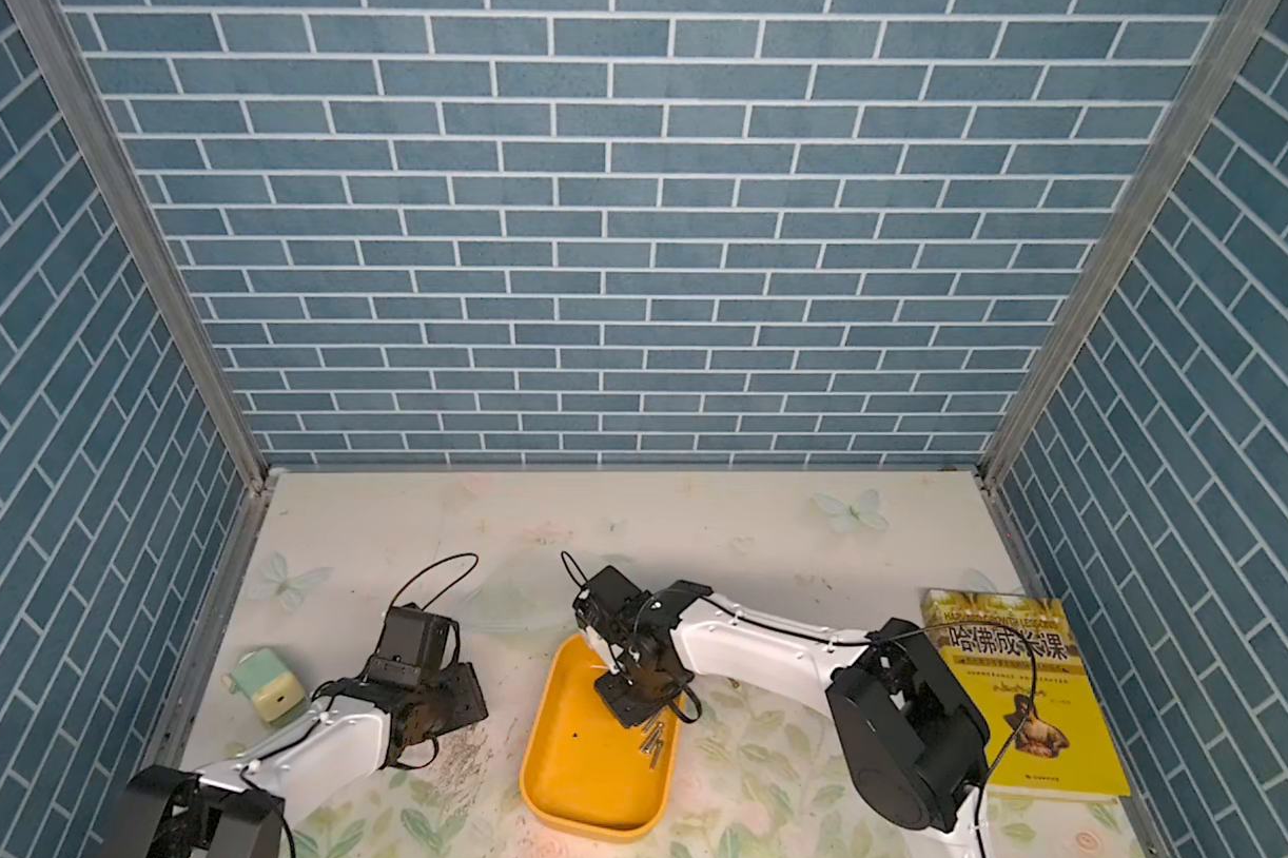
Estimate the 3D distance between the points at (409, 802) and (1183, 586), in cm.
91.4
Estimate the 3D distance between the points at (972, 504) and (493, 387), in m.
0.762
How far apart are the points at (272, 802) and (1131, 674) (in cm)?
99.0
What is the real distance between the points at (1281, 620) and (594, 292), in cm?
82.8
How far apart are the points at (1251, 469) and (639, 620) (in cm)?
64.4
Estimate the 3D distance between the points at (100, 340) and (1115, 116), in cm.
116.9
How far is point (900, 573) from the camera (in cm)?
111.5
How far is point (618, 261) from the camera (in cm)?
99.5
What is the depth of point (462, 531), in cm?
116.2
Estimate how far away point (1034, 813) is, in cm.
89.2
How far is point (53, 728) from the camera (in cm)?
81.0
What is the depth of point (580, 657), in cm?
94.1
